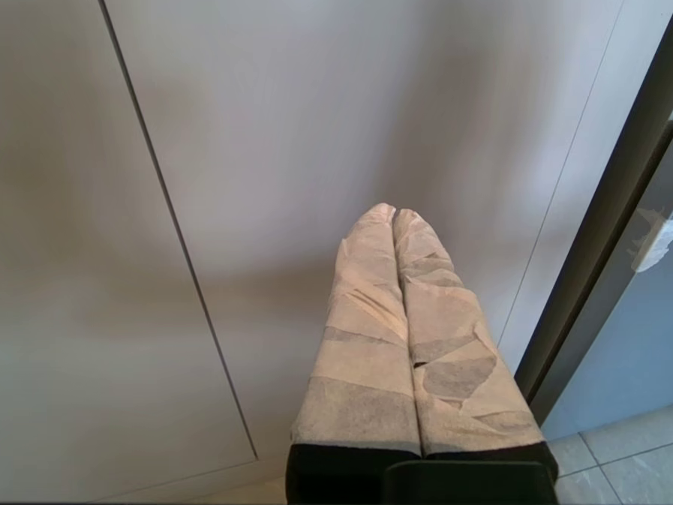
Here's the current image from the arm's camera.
Who's closer to the camera, the surface at 497,105 or the surface at 555,245?
surface at 497,105
Distance between the surface at 377,189 and the surface at 73,371 please
(Unit: centimeters) Digits only.
41.1
Let me know the depth of the surface at 521,32. (Unit: centimeters) Digits only.
42.6
Which is farther out, the surface at 608,395 or the surface at 435,176?
surface at 608,395
